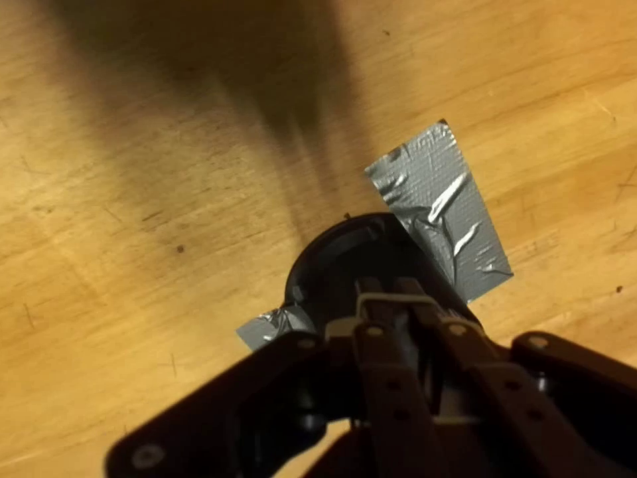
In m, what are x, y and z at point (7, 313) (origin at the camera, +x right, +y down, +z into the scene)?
(-0.168, 0.040, 0.256)

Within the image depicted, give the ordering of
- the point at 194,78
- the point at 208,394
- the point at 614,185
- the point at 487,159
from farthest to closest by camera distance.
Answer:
the point at 614,185, the point at 487,159, the point at 194,78, the point at 208,394

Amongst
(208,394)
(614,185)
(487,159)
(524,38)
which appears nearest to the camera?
(208,394)

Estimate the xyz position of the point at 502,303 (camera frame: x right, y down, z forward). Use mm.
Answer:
(124, 44, 334)

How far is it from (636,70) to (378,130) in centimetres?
14.1

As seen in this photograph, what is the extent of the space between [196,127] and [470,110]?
13.9 centimetres

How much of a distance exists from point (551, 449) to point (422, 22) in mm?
199

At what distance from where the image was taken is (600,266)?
33.5cm

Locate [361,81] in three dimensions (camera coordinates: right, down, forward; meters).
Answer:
(0.020, -0.075, 0.234)

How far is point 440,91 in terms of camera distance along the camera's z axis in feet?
0.80

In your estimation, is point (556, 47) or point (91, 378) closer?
point (556, 47)

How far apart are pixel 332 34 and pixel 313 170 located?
65mm

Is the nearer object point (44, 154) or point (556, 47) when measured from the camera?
point (44, 154)

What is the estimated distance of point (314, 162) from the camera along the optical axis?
0.25 metres

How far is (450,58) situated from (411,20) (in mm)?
28

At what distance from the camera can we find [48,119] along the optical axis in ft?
0.69

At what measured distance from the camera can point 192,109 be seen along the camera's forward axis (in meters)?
0.22

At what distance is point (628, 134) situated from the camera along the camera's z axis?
284 millimetres

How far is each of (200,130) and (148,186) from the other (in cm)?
3.9

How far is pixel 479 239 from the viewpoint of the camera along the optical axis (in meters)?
0.30

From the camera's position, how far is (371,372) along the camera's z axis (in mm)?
99

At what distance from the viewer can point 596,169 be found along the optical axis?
29.2 centimetres

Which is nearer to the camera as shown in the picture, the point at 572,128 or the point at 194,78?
the point at 194,78
